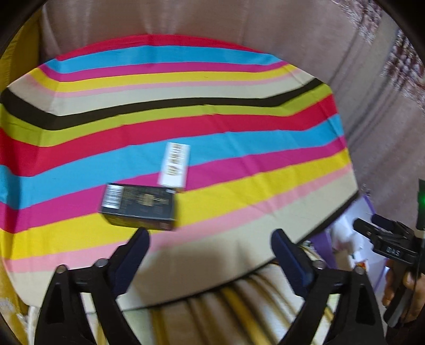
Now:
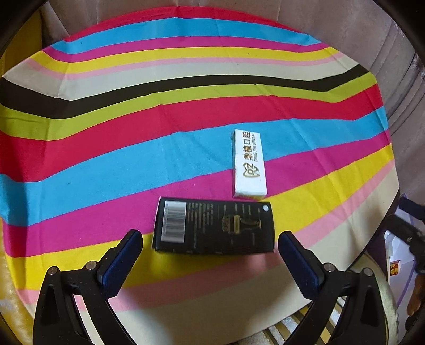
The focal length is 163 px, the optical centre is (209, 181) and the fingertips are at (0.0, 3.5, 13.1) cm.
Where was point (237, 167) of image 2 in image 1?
[162, 168]
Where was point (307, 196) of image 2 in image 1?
[225, 192]
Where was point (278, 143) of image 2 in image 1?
[207, 152]
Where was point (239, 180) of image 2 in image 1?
[162, 176]
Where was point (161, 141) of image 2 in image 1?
[118, 151]
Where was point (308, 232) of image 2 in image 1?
[221, 219]
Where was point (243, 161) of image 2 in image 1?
[168, 164]
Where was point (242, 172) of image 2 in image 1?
[165, 171]
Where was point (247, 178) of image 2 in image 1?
[168, 175]
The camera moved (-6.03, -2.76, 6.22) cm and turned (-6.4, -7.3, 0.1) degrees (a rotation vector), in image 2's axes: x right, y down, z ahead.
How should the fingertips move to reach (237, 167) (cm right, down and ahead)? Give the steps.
Match in image 1: (162, 168)
Lens distortion: small
Without the rotation = (162, 168) rotated by (6.4, 7.3, -0.1) degrees = (183, 150)
Shift in x = 183 − 237 = -54 px
Pixels from centre = 183 − 209 = -26 px
Depth = (focal length × move right − pixels from centre × move ahead) / shift = (163 × (-6.03) − (-26) × 6.22) / (-54) = (-982.89 − (-161.72)) / (-54) = -821.17 / (-54) = 15.2 cm
Right of the camera = (x − centre x) × depth / focal length = (237 − 209) × 15.2 / 163 = 2.6 cm
Down from the camera = (y − centre y) × depth / focal length = (167 − 181) × 15.2 / 163 = -1.3 cm
From the fingertips = (right, down, depth) − fingertips = (2.6, -1.3, 15.2) − (0.0, 3.5, 13.1) = (2.6, -4.8, 2.1) cm
Is that point where the fingertips would close? no
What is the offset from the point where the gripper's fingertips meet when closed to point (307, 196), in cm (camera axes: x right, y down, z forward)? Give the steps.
Match in image 1: (225, 192)
Lens distortion: too large to triangulate
Depth by eye ≈ 16.2 cm
Right of the camera ≈ 11.2 cm
Down from the camera ≈ 1.7 cm
From the fingertips = (right, down, depth) − fingertips = (11.2, 1.7, 16.2) − (0.0, 3.5, 13.1) = (11.2, -1.8, 3.1) cm
Is that point where the fingertips would close? no
